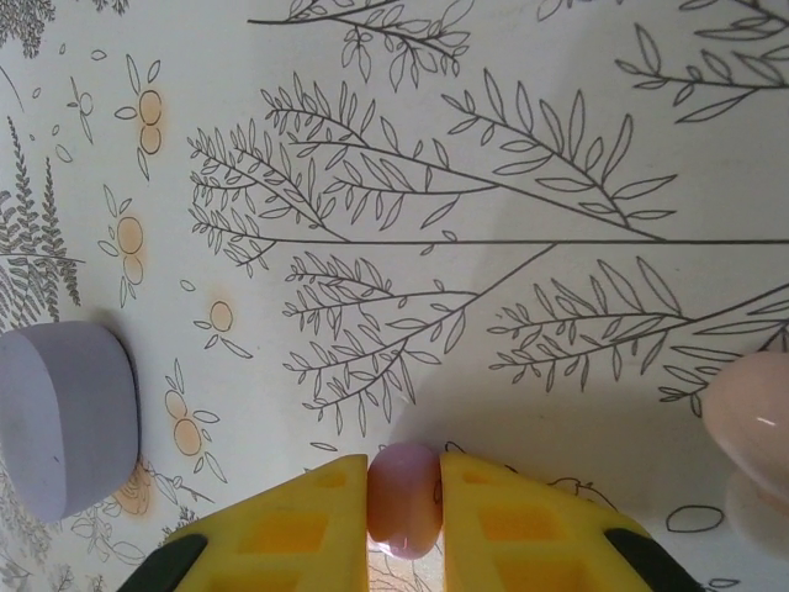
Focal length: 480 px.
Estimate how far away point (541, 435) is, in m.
0.085
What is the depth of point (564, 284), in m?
0.079
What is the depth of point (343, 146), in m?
0.097
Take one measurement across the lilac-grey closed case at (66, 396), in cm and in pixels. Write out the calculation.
Physical size ≈ 5.7 cm
Opposite edges: (61, 322), (75, 514)
Size in pixels = √((75 − 61)² + (514 − 322)²) = 193 px
